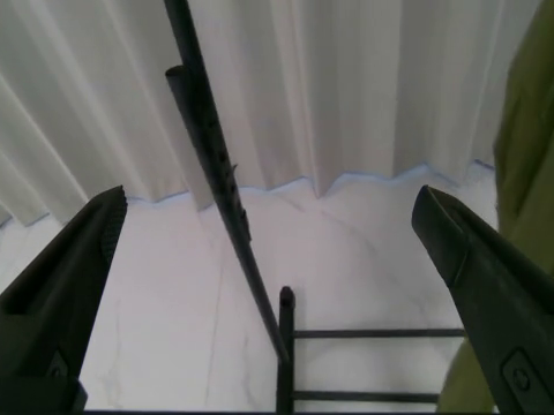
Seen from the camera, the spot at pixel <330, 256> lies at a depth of 106.0 centimeters.
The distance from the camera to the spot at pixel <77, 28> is 87.3 centimeters.
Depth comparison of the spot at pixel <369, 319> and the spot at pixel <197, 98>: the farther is the spot at pixel <369, 319>.
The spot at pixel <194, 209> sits 126.5 centimeters from the camera.
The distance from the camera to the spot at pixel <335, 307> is 95.3 centimeters.
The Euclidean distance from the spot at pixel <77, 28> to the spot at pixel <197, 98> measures 73.7 centimeters.
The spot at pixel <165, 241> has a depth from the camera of 118.1 centimeters.
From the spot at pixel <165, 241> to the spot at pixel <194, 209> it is 15.5 centimeters.
